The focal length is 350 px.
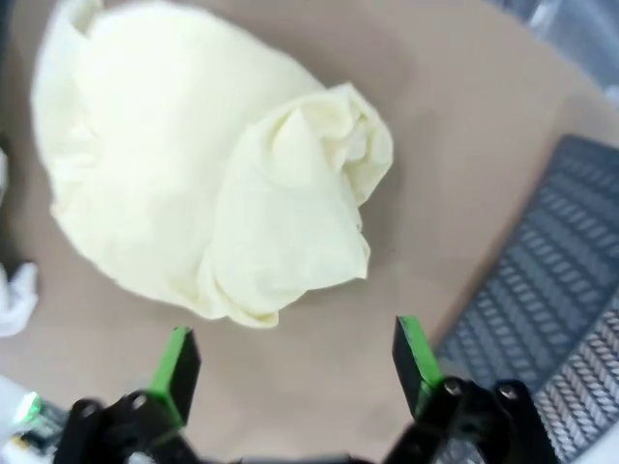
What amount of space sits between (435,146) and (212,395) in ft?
1.063

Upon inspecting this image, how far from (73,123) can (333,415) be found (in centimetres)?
37.0

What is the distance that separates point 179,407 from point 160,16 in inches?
6.75

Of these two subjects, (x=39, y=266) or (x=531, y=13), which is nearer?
(x=531, y=13)

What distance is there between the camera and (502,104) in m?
0.217

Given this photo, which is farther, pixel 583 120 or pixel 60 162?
pixel 583 120

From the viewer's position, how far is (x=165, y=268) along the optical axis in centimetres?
21.7

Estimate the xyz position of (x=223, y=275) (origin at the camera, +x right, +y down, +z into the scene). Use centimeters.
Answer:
(-5.2, 2.1, 20.8)

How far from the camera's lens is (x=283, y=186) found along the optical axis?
164mm

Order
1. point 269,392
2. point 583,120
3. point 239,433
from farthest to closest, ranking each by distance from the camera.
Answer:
point 239,433
point 269,392
point 583,120

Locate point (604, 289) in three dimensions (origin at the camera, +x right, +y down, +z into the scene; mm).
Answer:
(173, 29, 152)

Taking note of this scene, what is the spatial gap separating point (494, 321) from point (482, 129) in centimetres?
14.9

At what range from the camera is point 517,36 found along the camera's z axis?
7.59 inches

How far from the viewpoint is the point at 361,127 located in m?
0.175

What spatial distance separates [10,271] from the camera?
0.267 meters

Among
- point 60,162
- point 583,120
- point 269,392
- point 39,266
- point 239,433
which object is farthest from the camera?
point 239,433

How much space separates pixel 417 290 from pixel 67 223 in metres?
0.277

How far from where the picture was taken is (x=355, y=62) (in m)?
0.206

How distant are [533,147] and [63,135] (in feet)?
1.082

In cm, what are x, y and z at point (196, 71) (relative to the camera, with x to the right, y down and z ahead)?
(-5.4, -8.1, 14.9)

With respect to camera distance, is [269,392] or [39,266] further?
[269,392]

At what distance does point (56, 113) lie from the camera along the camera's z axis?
16.5 centimetres

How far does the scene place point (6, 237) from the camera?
9.82 inches
